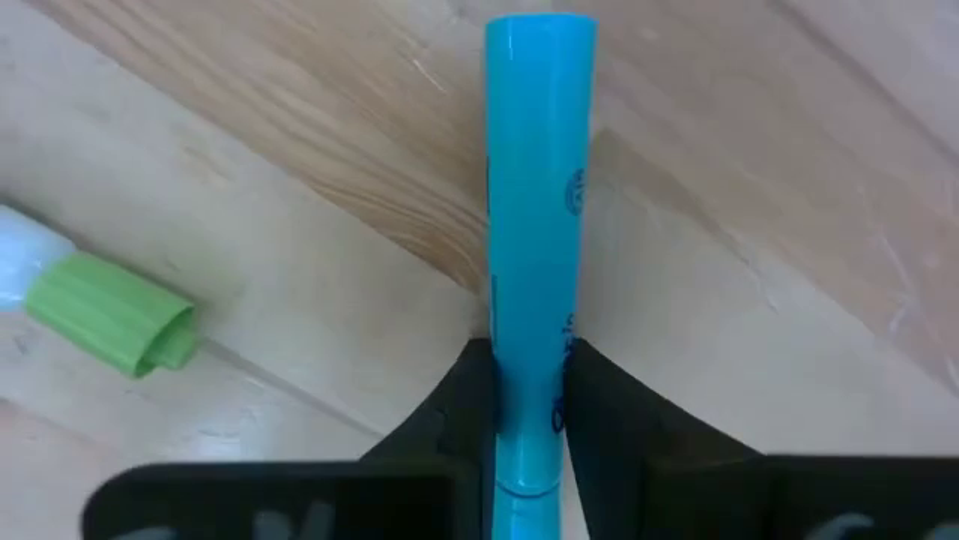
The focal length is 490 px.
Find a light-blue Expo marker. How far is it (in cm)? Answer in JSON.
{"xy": [537, 44], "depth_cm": 7.4}
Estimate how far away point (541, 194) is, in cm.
8.1
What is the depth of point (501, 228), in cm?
8.6
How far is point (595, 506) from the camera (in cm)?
7.9
